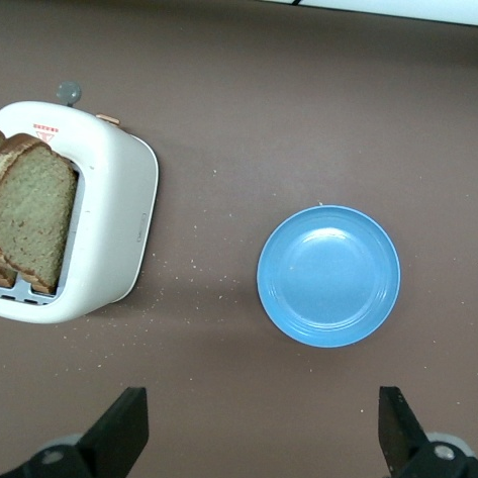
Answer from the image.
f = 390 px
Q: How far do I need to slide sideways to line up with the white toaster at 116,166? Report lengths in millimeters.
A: Approximately 168 millimeters left.
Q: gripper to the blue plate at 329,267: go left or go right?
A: I'd say right.
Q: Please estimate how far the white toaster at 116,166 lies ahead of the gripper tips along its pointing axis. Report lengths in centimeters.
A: 24.9 centimeters.
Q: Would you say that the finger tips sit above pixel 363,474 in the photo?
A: Yes.
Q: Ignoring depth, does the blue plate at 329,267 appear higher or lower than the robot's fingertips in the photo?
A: The blue plate at 329,267 is higher in the photo.
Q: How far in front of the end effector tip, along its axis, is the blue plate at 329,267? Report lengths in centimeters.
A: Around 39.4 centimeters forward.
